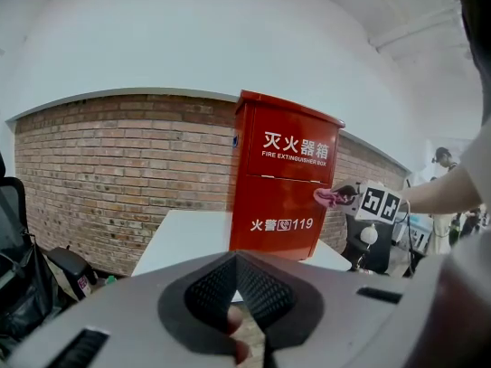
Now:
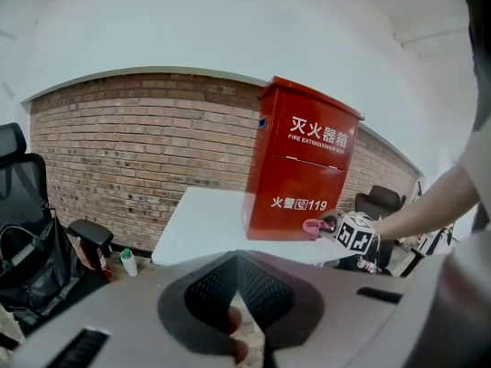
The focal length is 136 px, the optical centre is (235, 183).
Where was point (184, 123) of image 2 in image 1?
[162, 144]
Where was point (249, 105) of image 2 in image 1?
[227, 123]
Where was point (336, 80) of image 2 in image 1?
[314, 91]
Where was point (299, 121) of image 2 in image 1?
[273, 136]
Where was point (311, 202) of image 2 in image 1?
[295, 221]
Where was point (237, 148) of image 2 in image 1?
[218, 167]
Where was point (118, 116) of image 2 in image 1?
[97, 139]
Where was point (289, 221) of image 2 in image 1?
[272, 243]
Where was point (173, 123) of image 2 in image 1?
[151, 145]
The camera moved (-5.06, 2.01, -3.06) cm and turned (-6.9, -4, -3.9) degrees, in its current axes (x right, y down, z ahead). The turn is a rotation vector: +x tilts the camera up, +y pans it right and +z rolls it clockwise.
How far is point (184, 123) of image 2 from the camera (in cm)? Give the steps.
In image 1: (162, 144)
Lens distortion: too large to triangulate
Depth by eye: about 77.1 cm
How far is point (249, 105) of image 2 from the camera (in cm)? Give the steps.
In image 1: (227, 123)
Lens distortion: too large to triangulate
Depth by eye: about 78.1 cm
